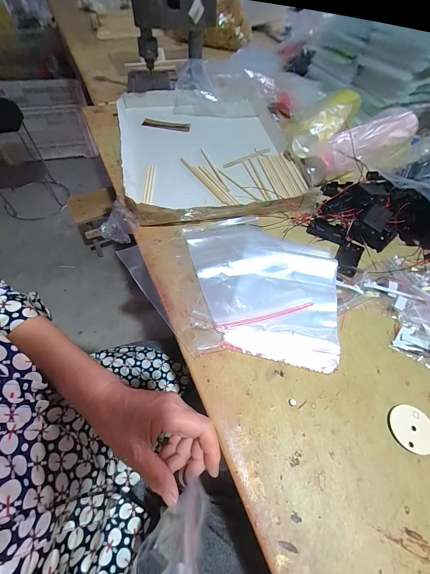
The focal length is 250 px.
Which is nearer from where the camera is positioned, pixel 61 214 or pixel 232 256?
pixel 232 256

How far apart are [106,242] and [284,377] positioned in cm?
124.8

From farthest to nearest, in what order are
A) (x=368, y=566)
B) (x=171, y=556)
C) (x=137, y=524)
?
(x=137, y=524) > (x=171, y=556) > (x=368, y=566)

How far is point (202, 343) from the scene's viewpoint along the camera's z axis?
0.969 feet

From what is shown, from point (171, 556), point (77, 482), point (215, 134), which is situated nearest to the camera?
point (171, 556)

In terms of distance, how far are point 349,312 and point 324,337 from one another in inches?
2.40

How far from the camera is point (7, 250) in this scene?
1182mm

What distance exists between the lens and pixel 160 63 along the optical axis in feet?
2.334

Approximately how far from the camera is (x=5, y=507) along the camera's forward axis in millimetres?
194

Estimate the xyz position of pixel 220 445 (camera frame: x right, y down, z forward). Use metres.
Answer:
(0.005, 0.155, 0.240)

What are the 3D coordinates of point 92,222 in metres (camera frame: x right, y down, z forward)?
(-0.543, -0.280, 1.108)

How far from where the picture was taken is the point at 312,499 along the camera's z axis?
22.0cm

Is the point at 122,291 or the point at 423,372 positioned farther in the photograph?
the point at 122,291

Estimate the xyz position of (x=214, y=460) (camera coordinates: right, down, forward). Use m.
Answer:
(0.000, 0.167, 0.236)

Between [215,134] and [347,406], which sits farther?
[215,134]

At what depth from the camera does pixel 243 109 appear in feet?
1.937

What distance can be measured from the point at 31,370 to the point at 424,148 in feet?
2.386

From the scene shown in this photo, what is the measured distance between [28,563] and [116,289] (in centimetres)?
111.5

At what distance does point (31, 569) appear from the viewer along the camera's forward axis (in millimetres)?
199

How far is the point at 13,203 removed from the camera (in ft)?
4.252

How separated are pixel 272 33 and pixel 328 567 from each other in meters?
1.460

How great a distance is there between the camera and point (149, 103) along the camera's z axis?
58.3 cm

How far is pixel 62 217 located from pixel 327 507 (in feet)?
5.092
